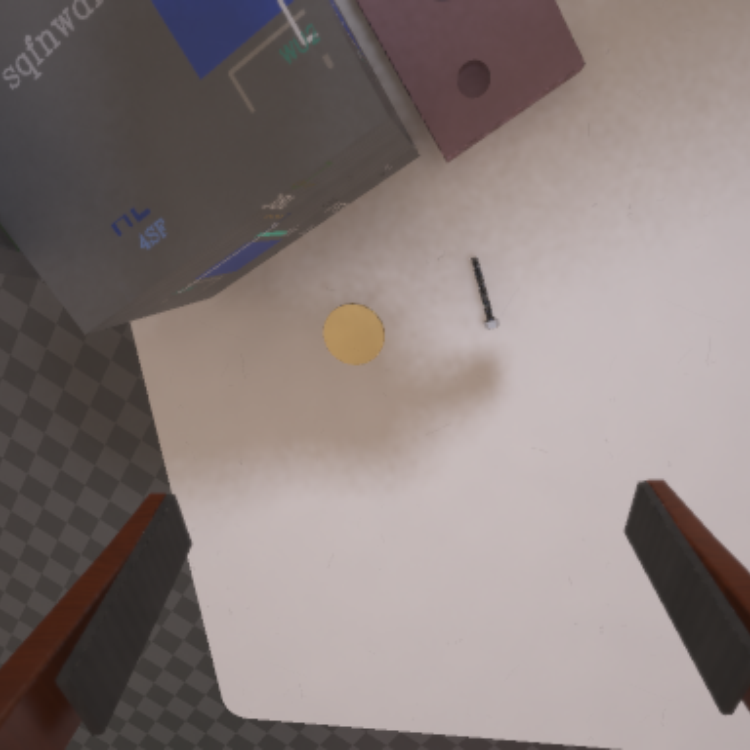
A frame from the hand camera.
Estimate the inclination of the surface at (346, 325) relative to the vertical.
roughly 90°
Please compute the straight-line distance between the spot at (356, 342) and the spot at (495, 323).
roughly 52 mm
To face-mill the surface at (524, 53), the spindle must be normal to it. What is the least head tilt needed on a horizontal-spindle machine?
roughly 90°
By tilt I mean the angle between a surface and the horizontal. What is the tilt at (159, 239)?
roughly 0°
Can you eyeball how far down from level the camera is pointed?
roughly 69°
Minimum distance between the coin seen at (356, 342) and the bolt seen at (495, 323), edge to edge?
roughly 36 mm
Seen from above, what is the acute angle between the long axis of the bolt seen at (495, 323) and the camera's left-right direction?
roughly 71°
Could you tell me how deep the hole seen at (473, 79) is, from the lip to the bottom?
roughly 5 mm
